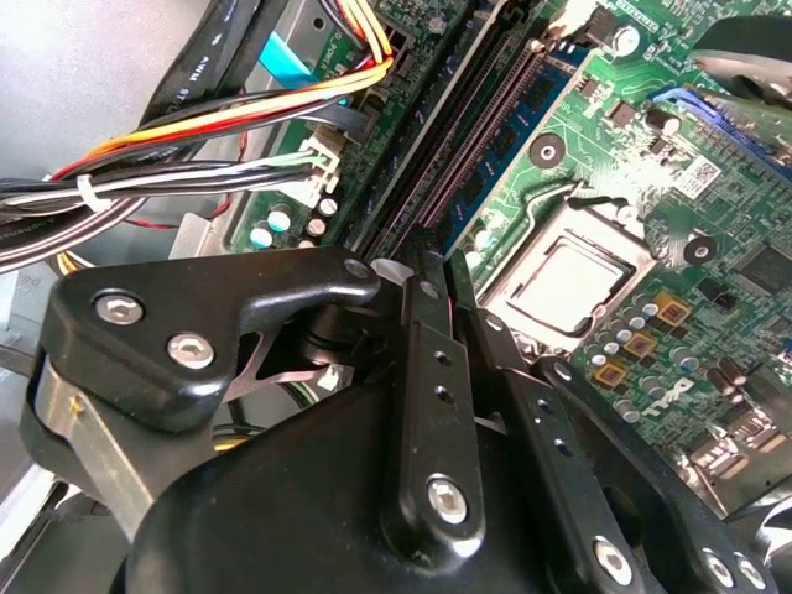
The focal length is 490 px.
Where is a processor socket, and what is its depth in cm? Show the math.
Location: (567, 277)
Edges: (519, 332), (616, 224)
Apparent span = √((616 − 519)² + (332 − 224)²) = 145 px
Physical span ≈ 5.5 cm
Distance = focal length × physical span / apparent span = 490 × 5.5 / 145 = 18.6 cm
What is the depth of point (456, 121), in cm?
15.5
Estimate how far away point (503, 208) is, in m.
0.176
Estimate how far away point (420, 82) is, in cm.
15.1
